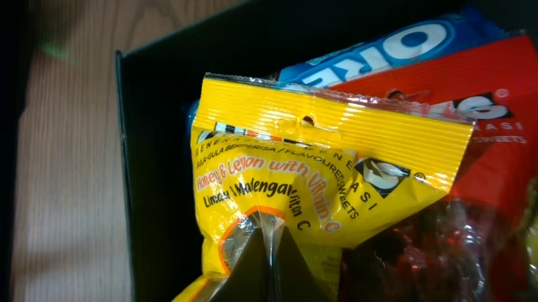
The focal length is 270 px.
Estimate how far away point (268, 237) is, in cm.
8.4
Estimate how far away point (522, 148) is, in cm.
10.0
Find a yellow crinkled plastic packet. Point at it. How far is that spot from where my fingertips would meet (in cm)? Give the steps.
Where the fingertips would meet: at (265, 249), depth ~ 9.5 cm
Yellow crinkled plastic packet: at (324, 163), depth ~ 9.4 cm
Forward = object depth - fingertip depth = 9.4 - 9.5 = -0.1 cm
Right of the fingertips ~ 2.0 cm
Down from the fingertips ~ -3.0 cm
Straight-line distance = sqrt(forward**2 + right**2 + down**2) = sqrt((-0.1)**2 + 2.0**2 + (-3.0)**2) = 3.6 cm
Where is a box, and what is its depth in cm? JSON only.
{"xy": [270, 33], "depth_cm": 14.2}
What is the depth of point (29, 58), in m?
0.289
